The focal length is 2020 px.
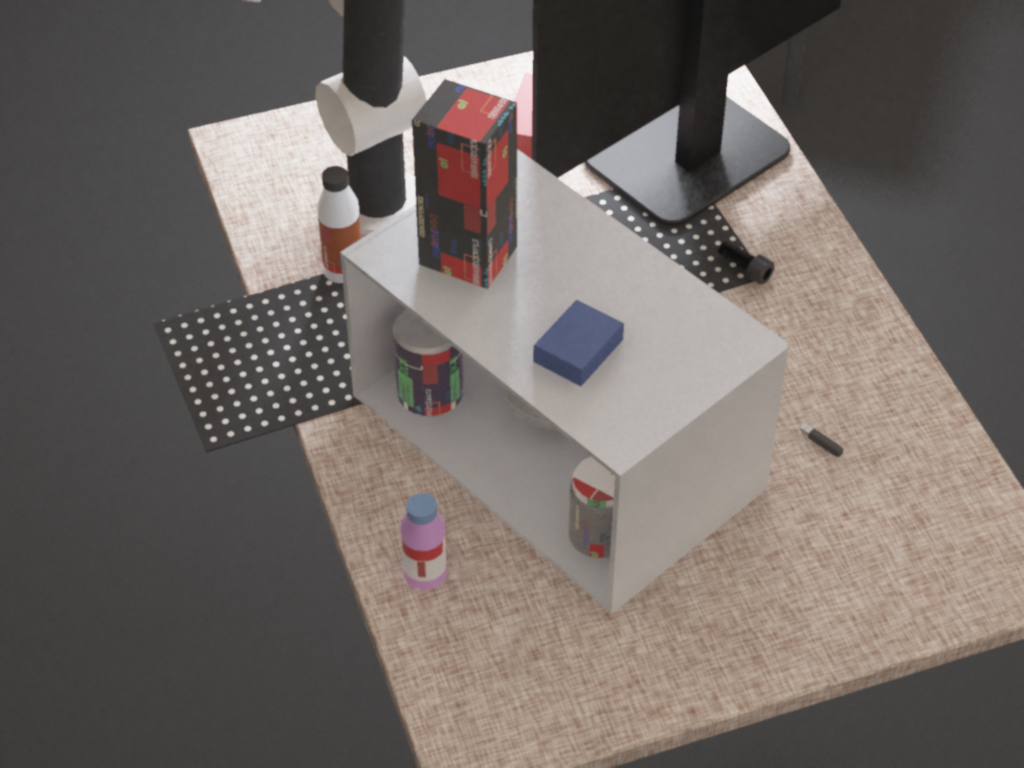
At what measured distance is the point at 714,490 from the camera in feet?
6.736

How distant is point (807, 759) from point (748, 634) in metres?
0.731

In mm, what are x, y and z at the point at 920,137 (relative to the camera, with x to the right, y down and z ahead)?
(710, -429, 3513)

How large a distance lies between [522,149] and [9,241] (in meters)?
1.229

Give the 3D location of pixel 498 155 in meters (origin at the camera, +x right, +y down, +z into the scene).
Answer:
(-0.013, -0.218, 1.928)

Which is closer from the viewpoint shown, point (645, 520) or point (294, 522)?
point (645, 520)

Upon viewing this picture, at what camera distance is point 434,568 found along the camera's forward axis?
2.045 m

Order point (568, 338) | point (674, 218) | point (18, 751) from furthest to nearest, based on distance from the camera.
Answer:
point (18, 751) > point (674, 218) > point (568, 338)

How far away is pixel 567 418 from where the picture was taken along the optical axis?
1.922m

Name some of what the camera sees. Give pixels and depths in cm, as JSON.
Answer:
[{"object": "bottle", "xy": [336, 220], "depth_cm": 227.5}]

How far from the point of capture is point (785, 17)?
245.3 cm

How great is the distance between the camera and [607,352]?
196.6cm

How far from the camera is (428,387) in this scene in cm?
216.7

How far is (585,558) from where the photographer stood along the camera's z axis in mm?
2083

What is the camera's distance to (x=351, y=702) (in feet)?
9.051

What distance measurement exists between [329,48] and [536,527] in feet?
5.817

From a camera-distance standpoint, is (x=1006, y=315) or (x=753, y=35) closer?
(x=753, y=35)

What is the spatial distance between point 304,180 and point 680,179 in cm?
45.8
